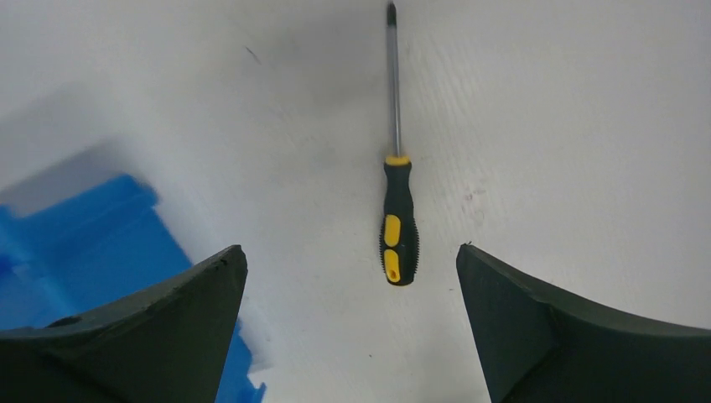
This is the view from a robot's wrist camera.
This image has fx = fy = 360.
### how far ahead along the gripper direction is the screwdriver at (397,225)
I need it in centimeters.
8.1 cm

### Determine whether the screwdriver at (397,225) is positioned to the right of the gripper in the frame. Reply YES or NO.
YES

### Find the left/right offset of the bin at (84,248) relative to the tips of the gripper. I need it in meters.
left by 0.171 m

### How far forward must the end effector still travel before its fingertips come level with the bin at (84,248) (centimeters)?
4.1 cm

